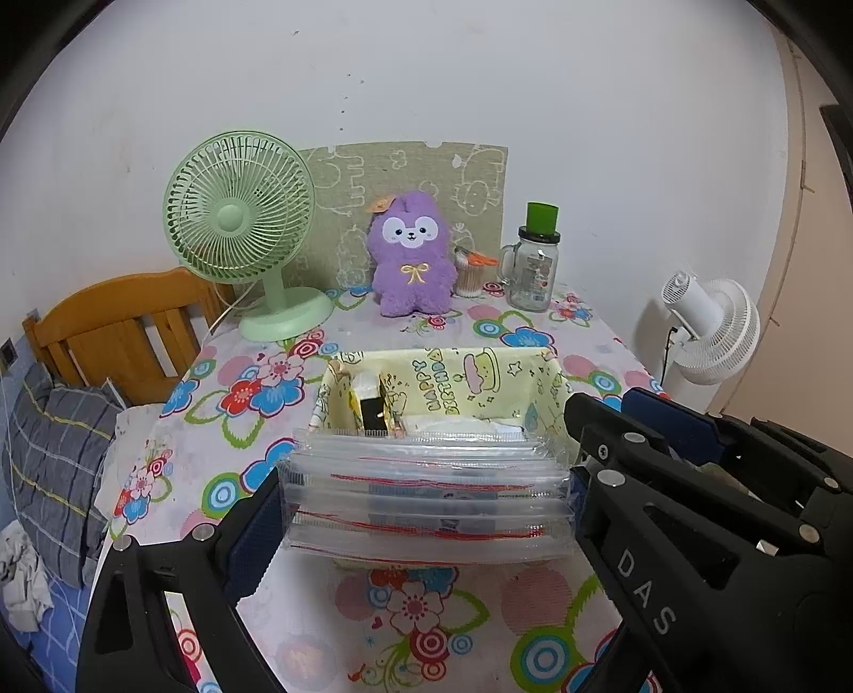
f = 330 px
Q1. How far is the green desk fan at pixel <238, 203> away from the purple plush toy at pixel <410, 236> (inches)?
A1. 10.7

Q2. How do the purple plush toy and the yellow cartoon-print fabric box compare, which is closer to the camera?
A2. yellow cartoon-print fabric box

Q3. Any idea how wide the purple plush toy is (inches)?
A3. 4.8

